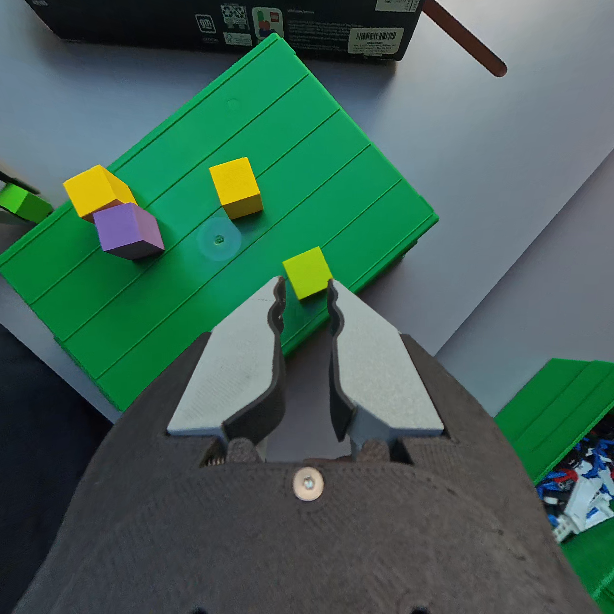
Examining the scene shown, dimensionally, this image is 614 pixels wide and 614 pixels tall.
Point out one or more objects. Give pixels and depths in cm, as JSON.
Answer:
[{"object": "lime cube", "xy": [307, 271], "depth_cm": 16.4}, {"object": "brown stick", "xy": [465, 36], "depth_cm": 30.2}, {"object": "black box", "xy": [232, 23], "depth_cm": 26.0}, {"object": "purple cube", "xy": [128, 229], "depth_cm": 15.6}, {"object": "green ribbed lid", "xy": [299, 149], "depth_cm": 18.8}]

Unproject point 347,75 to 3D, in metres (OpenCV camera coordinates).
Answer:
(0.046, -0.266, 0.297)

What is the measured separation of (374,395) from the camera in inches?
2.83

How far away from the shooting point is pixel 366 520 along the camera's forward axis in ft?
0.148

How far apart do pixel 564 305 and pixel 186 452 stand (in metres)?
0.487

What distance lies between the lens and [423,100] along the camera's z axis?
0.980 feet

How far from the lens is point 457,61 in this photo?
0.301 m

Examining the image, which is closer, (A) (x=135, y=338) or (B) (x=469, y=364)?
(A) (x=135, y=338)

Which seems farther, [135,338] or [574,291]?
[574,291]

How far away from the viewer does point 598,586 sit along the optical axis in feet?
0.990

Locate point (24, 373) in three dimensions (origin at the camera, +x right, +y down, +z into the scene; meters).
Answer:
(-0.273, 0.064, 0.248)

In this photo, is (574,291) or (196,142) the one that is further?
(574,291)

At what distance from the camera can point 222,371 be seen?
0.259ft

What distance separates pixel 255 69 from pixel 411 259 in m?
0.223

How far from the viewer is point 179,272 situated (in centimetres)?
18.2

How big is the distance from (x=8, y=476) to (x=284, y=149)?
30.7cm

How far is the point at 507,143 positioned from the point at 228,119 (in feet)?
1.040

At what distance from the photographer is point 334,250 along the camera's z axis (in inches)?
7.33
